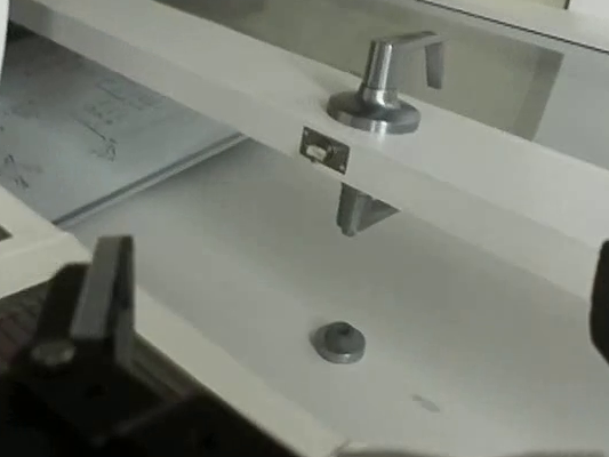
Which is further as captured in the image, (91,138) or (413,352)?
(91,138)

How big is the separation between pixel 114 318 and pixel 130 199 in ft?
3.849

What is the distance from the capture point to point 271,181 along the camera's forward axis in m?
1.407

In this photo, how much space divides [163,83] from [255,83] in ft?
0.382

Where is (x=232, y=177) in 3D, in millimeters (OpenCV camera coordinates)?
(-121, -85, 1396)

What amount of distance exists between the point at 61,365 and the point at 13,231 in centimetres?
51.2

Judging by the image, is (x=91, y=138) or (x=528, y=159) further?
(x=91, y=138)

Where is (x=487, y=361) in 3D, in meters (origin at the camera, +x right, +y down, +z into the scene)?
(0.214, 0.157, 1.049)

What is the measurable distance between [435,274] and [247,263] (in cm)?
26.4

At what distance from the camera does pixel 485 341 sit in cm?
108.1

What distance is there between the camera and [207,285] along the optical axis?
1108mm

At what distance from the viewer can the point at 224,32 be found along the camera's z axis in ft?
3.366

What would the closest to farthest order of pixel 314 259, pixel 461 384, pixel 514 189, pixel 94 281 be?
pixel 94 281 < pixel 514 189 < pixel 461 384 < pixel 314 259

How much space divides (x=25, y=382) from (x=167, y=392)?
37.6 cm

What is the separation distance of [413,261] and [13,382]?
1.136 metres

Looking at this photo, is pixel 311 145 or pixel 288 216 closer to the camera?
pixel 311 145

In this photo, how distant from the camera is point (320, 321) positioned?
107.5 cm

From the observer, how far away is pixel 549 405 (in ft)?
3.256

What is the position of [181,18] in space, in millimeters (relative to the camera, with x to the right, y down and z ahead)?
(-158, -269, 1049)

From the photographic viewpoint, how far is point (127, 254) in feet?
0.480

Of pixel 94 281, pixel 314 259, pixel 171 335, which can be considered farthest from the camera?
pixel 314 259

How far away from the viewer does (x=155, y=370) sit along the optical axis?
0.492 meters

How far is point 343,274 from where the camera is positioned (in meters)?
1.178
